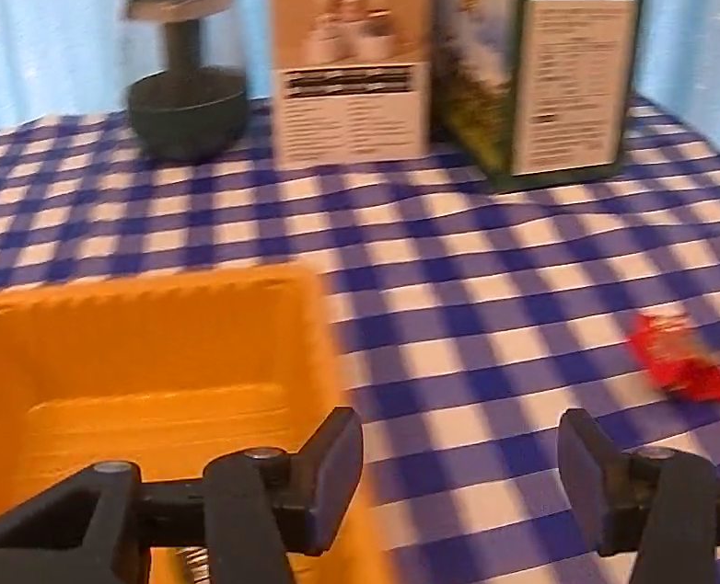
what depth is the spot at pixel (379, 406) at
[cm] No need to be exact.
Roughly 39 cm
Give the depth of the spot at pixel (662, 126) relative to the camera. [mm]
Roughly 673 mm
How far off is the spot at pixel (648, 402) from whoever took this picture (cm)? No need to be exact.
Roughly 38 cm
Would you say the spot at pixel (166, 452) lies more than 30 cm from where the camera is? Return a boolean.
True
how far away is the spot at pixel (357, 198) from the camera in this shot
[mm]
Roughly 561 mm
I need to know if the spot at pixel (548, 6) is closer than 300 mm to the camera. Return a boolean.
False
